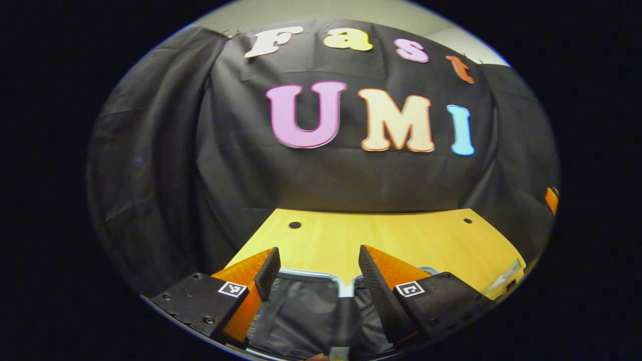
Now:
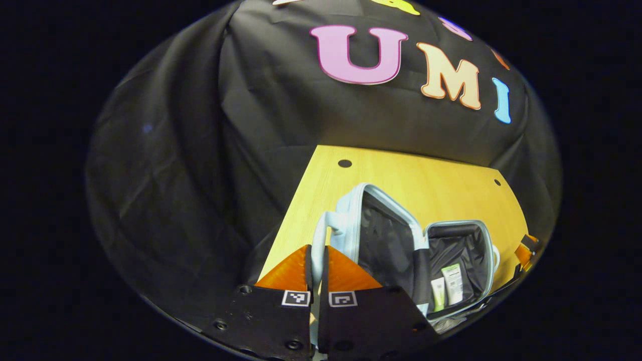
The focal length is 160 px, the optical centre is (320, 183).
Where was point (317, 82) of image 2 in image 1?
[270, 148]
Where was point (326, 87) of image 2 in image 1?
[277, 153]
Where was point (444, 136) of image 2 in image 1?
[401, 189]
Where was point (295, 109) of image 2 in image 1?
[253, 172]
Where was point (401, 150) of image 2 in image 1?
[354, 211]
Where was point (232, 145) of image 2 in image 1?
[204, 198]
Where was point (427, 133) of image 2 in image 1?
[379, 189]
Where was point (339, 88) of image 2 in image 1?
[288, 154]
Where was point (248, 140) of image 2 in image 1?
[216, 196]
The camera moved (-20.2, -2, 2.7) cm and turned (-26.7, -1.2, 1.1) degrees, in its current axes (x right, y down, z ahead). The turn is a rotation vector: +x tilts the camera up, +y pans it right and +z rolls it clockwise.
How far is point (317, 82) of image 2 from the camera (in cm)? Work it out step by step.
Match in image 1: (270, 148)
Lens distortion: too large to triangulate
Depth ≈ 48.9 cm
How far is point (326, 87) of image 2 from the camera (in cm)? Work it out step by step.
Match in image 1: (277, 153)
Lens distortion: too large to triangulate
Depth ≈ 50.0 cm
